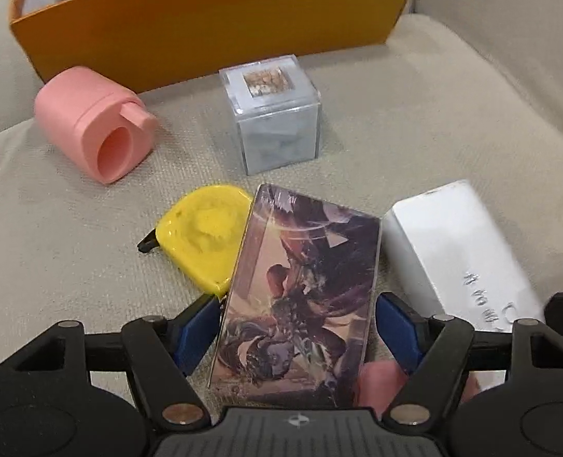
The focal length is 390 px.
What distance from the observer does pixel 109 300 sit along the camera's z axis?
7.73 inches

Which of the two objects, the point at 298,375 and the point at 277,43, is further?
the point at 277,43

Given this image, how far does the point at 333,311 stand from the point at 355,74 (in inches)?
9.21

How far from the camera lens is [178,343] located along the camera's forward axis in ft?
0.35

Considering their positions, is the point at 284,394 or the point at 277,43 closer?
the point at 284,394

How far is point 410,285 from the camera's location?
0.584 feet

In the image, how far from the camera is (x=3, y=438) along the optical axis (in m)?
0.05

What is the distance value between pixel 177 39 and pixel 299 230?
18.3 centimetres

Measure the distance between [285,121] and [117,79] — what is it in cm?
15.0

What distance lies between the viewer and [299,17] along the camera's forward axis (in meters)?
0.27

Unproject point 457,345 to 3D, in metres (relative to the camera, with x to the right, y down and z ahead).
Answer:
(0.042, 0.029, 0.085)

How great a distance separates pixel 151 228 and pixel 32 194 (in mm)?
109

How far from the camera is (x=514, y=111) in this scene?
0.955 ft

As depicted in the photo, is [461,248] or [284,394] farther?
[461,248]

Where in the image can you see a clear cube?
(276, 112)

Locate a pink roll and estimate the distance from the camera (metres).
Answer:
[97,123], 0.204 metres

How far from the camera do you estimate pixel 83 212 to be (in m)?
0.23

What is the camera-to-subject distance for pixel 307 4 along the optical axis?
256mm

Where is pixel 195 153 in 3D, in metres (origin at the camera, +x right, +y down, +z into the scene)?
(-0.058, -0.049, 0.254)

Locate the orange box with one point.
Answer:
(213, 9)

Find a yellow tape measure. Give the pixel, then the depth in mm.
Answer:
(203,239), 196 mm

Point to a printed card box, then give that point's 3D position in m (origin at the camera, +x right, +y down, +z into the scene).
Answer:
[301, 294], at (0.008, 0.025, 0.149)
